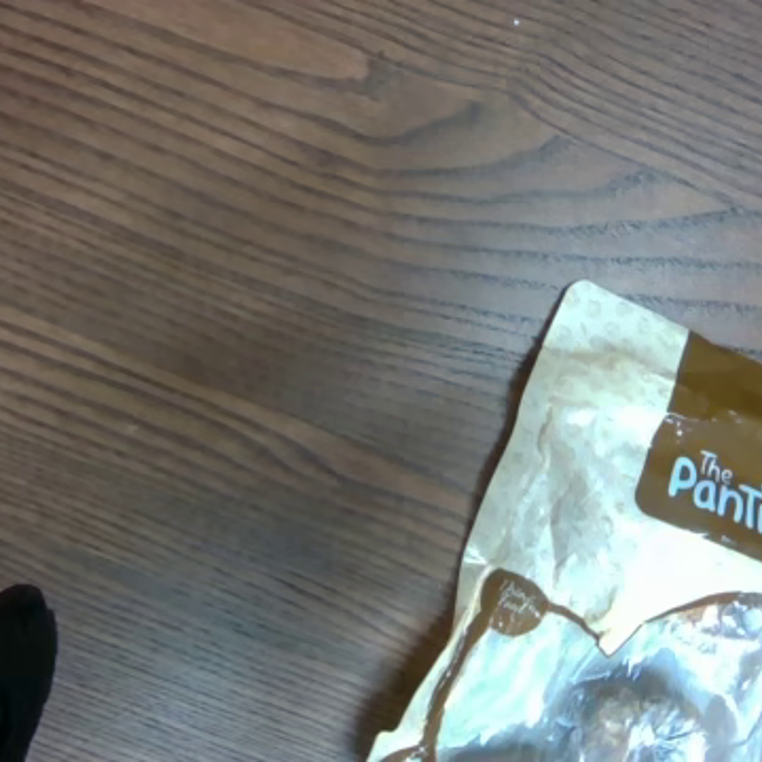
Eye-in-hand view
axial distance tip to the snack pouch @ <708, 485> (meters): 0.109
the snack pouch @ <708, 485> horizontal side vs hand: right
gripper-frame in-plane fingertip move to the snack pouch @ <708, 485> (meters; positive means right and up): 0.096, -0.052
